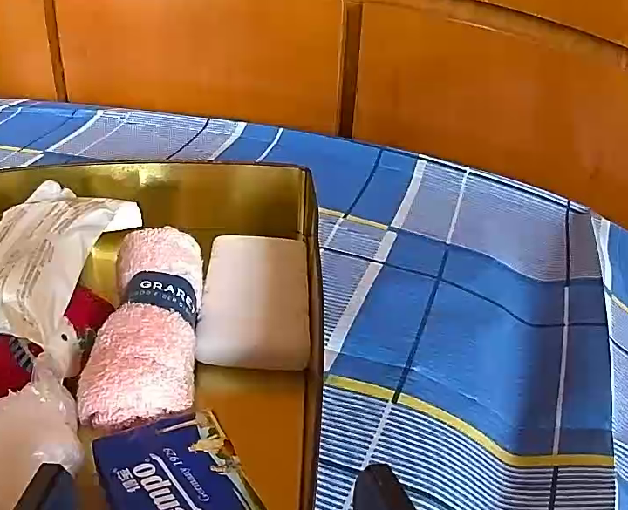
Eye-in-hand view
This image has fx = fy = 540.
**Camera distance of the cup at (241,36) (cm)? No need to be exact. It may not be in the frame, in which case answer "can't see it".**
can't see it

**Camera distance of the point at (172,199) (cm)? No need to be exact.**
35 cm

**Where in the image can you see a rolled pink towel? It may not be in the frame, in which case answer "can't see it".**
(147,329)

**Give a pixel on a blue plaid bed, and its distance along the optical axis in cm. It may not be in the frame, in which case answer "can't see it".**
(531,347), 30 cm

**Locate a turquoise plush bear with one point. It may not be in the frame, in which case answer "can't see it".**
can't see it

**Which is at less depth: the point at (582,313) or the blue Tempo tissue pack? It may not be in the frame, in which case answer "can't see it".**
the blue Tempo tissue pack

